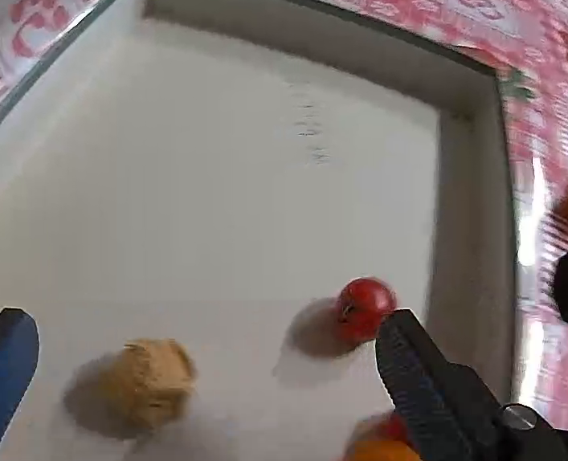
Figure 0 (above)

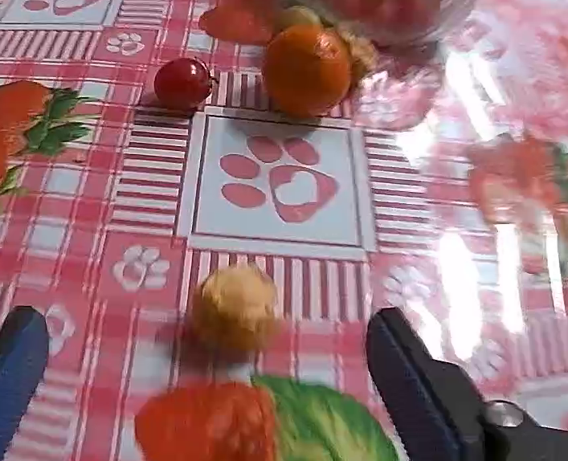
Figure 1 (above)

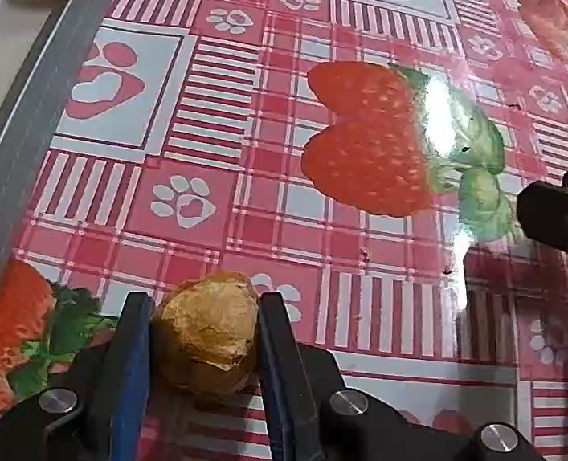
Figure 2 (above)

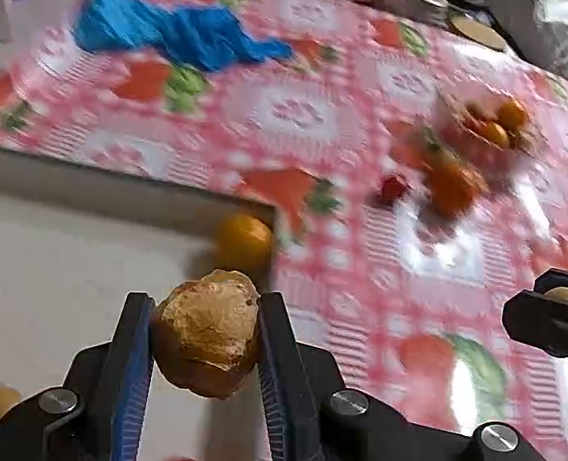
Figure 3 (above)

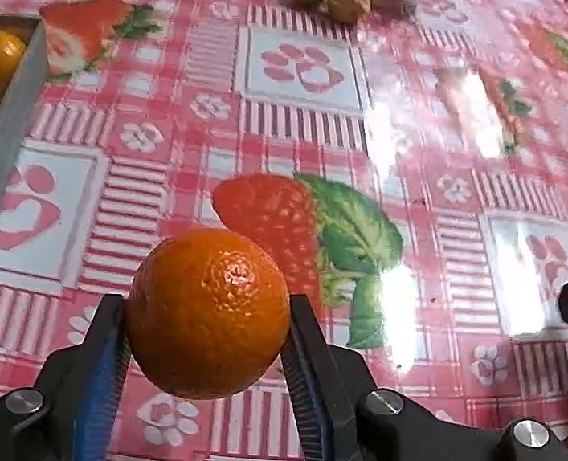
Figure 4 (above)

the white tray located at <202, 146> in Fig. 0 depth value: 0.218 metres
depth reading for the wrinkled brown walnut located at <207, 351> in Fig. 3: 0.105 metres
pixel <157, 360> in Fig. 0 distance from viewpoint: 0.138 metres
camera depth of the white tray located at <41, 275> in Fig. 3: 0.269 metres
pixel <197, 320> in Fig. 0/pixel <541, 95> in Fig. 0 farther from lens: pixel <541, 95> in Fig. 0
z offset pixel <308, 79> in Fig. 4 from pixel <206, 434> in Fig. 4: 0.116 metres
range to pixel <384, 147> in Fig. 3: 0.442 metres
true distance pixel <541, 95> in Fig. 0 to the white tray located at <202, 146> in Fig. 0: 0.250 metres
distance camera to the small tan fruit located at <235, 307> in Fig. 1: 0.147 metres
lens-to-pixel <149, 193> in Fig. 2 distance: 0.148 metres
